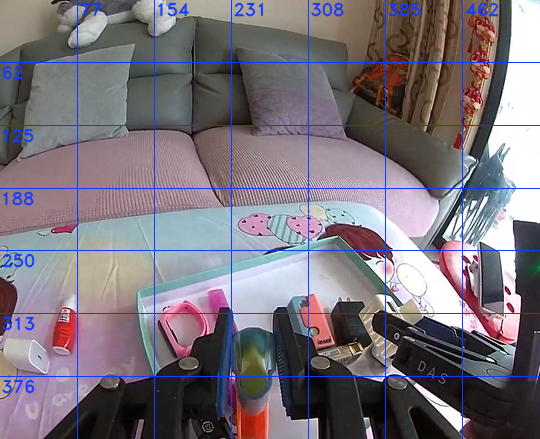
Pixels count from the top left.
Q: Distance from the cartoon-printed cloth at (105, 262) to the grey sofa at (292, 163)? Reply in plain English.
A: The distance separating the grey sofa at (292, 163) and the cartoon-printed cloth at (105, 262) is roughly 50.0 centimeters.
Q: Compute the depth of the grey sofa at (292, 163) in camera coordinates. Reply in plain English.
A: The estimated depth of the grey sofa at (292, 163) from the camera is 65.3 centimeters.
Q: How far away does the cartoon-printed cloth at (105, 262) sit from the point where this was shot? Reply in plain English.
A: The camera sees the cartoon-printed cloth at (105, 262) at a depth of 28.9 centimeters.
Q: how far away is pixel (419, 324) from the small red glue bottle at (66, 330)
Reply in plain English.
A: From the small red glue bottle at (66, 330) to pixel (419, 324) it is 35.6 centimeters.
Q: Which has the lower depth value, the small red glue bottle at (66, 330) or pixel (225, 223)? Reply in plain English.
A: Of the small red glue bottle at (66, 330) and pixel (225, 223), nearest the camera position is the small red glue bottle at (66, 330).
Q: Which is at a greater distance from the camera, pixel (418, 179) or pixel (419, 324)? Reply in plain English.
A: As for pixel (418, 179) and pixel (419, 324), the farther away is pixel (418, 179).
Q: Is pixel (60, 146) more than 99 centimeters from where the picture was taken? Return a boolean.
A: false
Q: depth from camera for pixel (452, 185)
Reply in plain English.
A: The distance from the camera to pixel (452, 185) is 78.8 centimeters.
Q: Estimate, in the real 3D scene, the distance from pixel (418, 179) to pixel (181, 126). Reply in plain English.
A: In the real scene, pixel (418, 179) and pixel (181, 126) are separated by 90.8 centimeters, point to point.
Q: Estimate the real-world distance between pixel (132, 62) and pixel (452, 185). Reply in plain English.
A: distance from pixel (132, 62) to pixel (452, 185) is roughly 127.5 centimeters
